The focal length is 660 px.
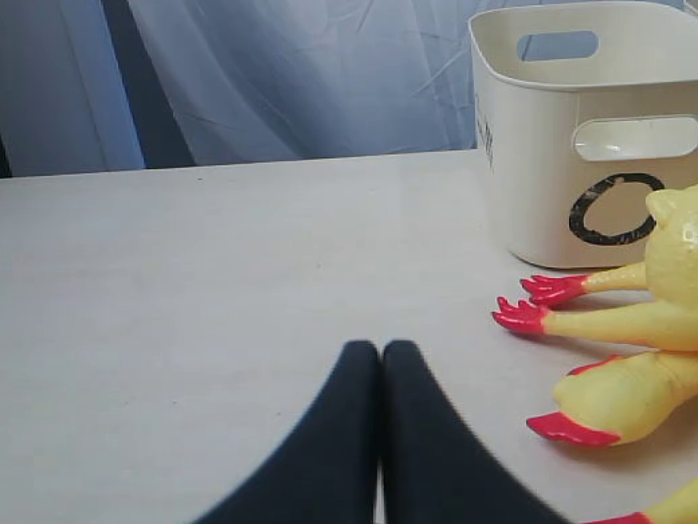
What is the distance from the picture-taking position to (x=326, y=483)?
7.5 cm

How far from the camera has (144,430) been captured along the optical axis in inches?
15.37

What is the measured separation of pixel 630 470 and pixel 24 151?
98.1cm

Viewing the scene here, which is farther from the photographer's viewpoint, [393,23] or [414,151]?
[414,151]

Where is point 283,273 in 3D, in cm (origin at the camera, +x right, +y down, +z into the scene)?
(-5.0, 0.9, 51.4)

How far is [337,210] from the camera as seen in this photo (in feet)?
1.941

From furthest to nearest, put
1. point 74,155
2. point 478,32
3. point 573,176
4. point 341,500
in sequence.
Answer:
point 74,155
point 478,32
point 573,176
point 341,500

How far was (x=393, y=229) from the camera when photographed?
554mm

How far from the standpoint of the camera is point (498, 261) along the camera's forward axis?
0.498 metres

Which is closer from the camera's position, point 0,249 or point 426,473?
point 426,473

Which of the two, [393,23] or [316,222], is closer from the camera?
[316,222]

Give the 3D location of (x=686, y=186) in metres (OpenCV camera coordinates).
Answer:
(0.224, -0.050, 0.430)

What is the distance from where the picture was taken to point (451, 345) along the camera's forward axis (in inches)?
16.68

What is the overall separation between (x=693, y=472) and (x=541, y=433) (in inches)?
2.99

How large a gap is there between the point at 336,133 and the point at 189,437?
0.543m

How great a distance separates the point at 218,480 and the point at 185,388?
77mm

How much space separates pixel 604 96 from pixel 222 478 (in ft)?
1.015

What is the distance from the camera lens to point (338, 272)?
50.8cm

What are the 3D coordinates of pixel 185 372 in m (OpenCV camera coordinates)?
(-0.102, 0.069, 0.428)

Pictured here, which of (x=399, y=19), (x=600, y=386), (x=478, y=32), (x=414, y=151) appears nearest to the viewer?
(x=600, y=386)

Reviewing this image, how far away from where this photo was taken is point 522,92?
412mm

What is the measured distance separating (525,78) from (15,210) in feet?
1.682

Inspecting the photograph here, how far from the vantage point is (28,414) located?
41.2 cm
